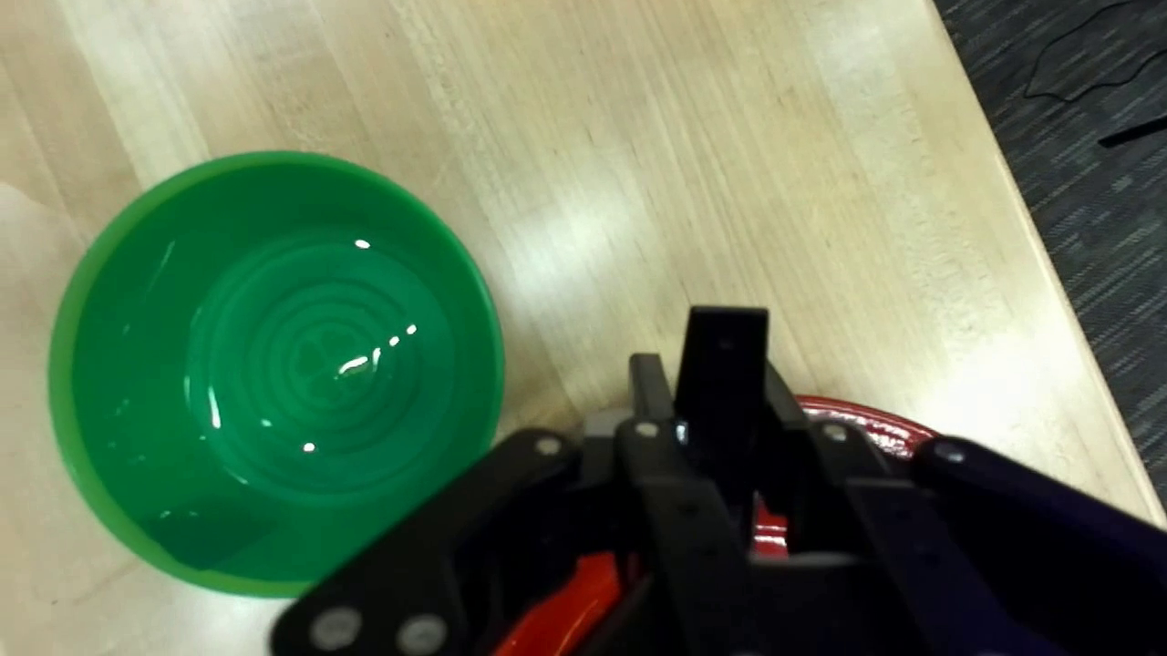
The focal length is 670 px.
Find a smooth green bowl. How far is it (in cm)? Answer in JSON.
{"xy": [273, 364], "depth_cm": 22.5}
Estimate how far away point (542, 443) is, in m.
0.12
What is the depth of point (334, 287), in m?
0.23
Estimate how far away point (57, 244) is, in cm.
23.8
